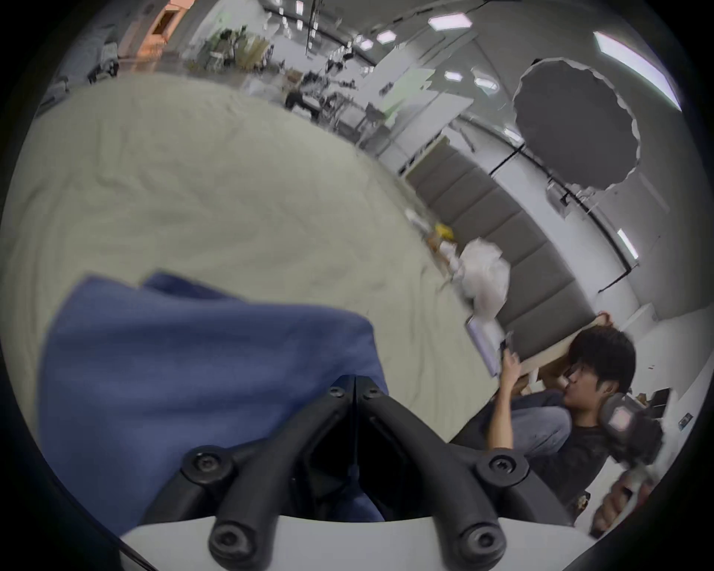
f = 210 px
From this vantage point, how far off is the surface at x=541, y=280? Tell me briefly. The surface at x=541, y=280 sits 529 mm from the camera.
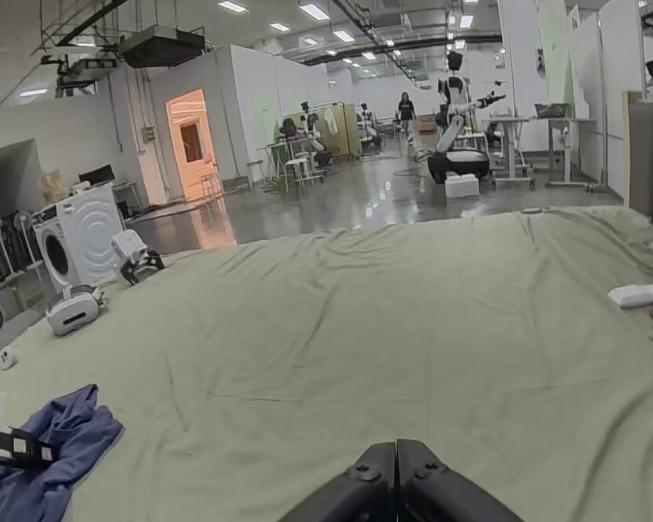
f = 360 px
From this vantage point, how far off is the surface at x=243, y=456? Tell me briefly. The surface at x=243, y=456 sits 395 mm from the camera.
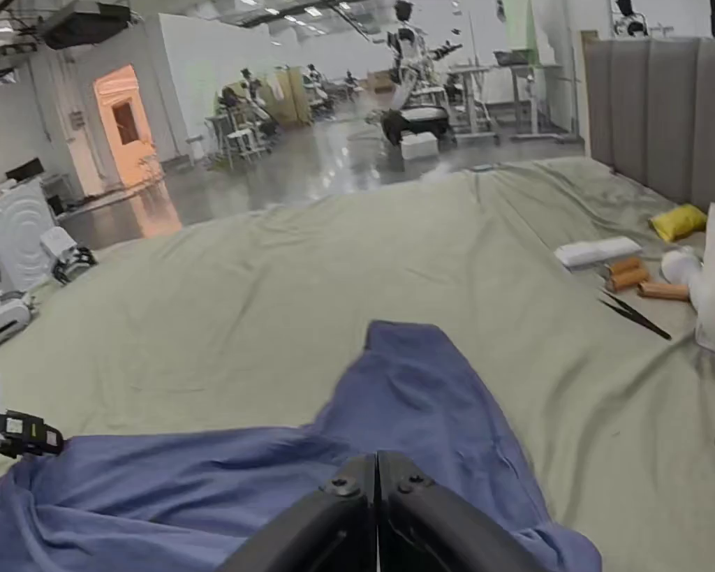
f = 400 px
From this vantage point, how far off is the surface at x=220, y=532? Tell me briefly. The surface at x=220, y=532 sits 311 mm from the camera.
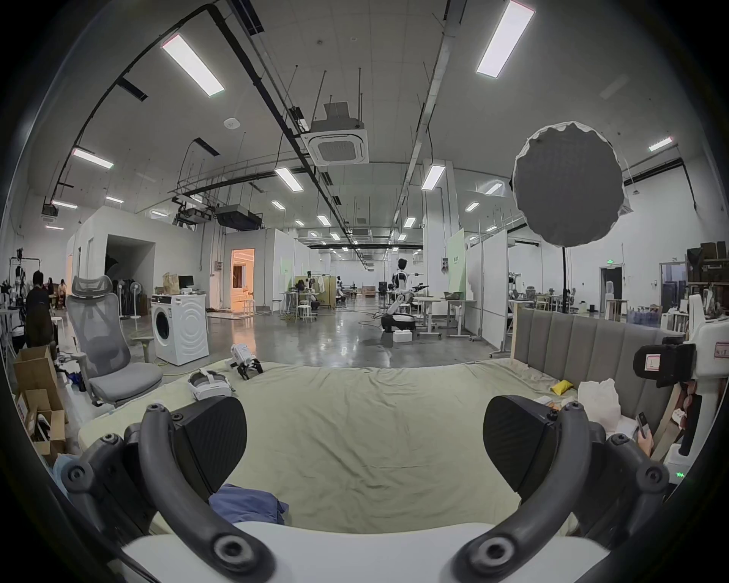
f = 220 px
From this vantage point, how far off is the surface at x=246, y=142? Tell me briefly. The surface at x=246, y=142 sits 4712 mm from the camera.
